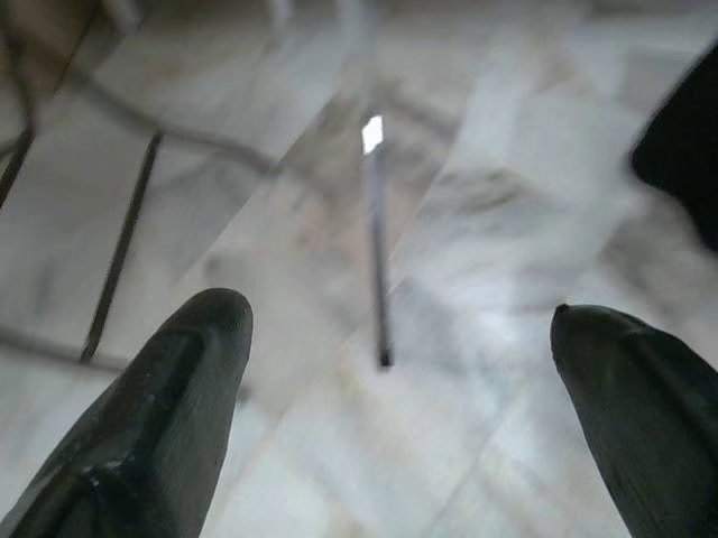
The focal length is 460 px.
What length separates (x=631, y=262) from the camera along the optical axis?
0.825 m

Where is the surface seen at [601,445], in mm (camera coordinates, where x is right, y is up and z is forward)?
(44, -33, 84)

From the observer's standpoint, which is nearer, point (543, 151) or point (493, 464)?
point (493, 464)

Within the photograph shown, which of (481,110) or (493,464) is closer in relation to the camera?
(493,464)

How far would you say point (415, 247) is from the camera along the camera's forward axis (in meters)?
0.844

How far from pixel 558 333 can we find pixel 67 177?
3.521 ft

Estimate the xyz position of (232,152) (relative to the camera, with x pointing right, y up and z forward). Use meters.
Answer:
(-0.268, 0.240, 0.948)

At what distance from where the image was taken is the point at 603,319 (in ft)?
0.284

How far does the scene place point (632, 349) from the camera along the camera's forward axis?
7.5 centimetres

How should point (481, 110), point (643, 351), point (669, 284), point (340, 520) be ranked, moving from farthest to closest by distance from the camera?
1. point (481, 110)
2. point (669, 284)
3. point (340, 520)
4. point (643, 351)

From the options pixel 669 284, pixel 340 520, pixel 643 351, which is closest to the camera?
pixel 643 351

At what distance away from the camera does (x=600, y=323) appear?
0.282ft

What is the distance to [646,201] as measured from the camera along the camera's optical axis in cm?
87.1

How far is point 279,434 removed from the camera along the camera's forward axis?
2.304ft

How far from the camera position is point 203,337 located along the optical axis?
0.246ft

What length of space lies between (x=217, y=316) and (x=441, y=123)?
3.167 feet

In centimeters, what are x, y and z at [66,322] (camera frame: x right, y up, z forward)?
(-52.2, -9.5, 80.5)

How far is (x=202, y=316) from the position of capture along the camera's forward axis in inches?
3.22

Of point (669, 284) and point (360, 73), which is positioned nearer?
point (669, 284)

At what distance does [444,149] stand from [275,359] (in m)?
0.537

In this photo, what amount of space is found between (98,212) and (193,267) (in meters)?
0.241

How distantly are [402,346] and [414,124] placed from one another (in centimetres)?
49.2

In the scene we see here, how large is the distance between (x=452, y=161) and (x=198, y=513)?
914 millimetres
